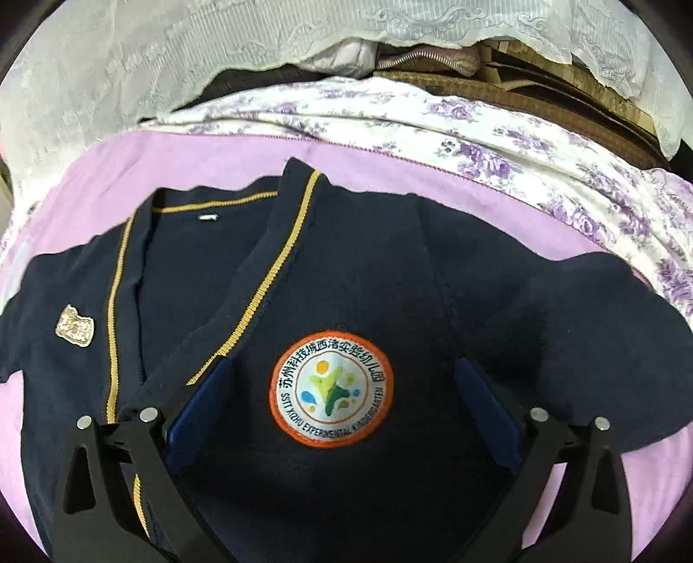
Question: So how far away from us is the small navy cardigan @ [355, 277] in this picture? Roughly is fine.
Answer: 12 cm.

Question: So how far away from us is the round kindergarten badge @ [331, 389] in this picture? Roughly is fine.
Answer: 10 cm.

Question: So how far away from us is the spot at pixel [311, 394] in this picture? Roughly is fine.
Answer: 10 cm.

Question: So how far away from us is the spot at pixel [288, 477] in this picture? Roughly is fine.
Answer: 8 cm.

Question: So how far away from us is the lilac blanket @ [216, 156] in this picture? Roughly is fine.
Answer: 20 cm.

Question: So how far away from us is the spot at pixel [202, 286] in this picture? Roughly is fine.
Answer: 13 cm.

